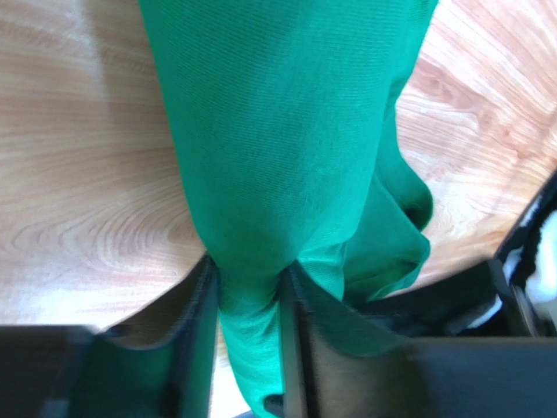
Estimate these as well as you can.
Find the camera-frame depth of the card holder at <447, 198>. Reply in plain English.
I don't see the card holder anywhere in the frame.
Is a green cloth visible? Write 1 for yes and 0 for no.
1
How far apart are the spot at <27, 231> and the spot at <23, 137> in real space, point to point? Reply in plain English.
~3.2 centimeters
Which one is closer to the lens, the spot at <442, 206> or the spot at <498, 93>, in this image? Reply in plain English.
the spot at <498, 93>
